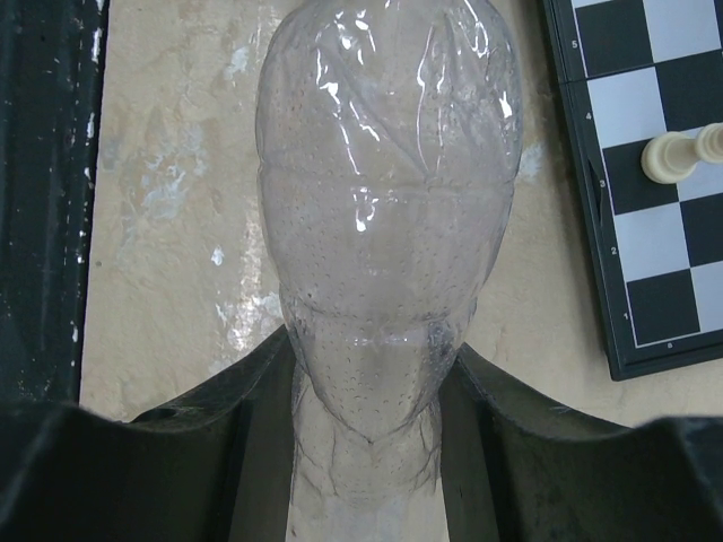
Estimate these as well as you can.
z offset pixel (597, 220) from pixel (257, 381): 14 cm
z offset pixel (686, 325) from pixel (597, 480): 19 cm
z offset pixel (703, 71) from pixel (421, 227): 15 cm
lens-to-pixel (180, 115) distance: 24 cm
pixel (597, 220) to pixel (180, 115) dist: 23 cm
